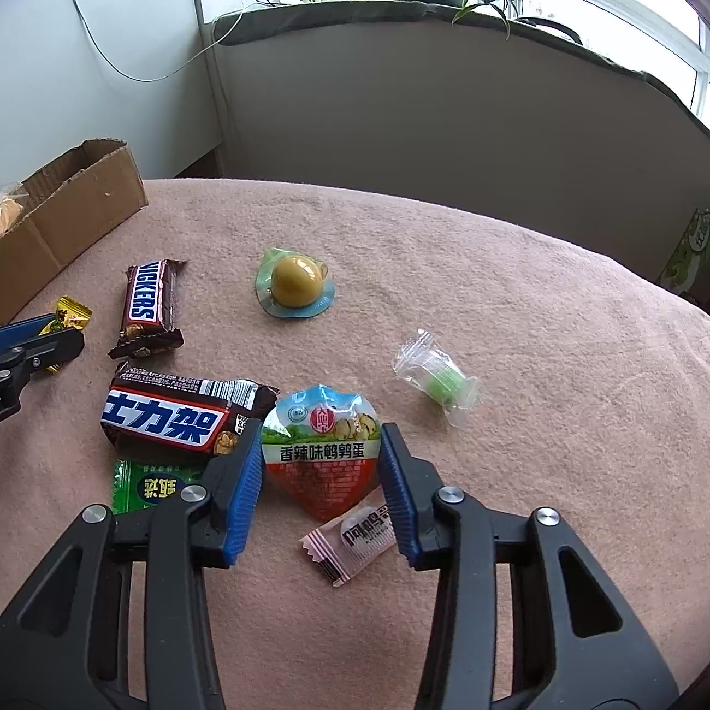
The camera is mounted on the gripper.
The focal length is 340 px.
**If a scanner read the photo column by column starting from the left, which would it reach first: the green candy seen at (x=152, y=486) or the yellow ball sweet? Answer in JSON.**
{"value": "the green candy"}

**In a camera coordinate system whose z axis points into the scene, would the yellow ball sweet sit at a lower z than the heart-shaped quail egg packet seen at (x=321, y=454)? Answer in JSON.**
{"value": "no"}

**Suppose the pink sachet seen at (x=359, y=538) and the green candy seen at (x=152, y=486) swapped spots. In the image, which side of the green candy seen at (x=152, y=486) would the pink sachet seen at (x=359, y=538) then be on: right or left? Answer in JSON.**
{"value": "left"}

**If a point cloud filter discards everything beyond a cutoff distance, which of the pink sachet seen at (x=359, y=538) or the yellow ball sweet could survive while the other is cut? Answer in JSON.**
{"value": "the pink sachet"}

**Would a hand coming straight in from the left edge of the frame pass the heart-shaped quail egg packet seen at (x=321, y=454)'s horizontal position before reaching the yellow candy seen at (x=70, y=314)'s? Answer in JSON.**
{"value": "no"}

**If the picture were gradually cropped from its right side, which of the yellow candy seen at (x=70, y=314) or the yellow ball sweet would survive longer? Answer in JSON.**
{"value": "the yellow candy"}

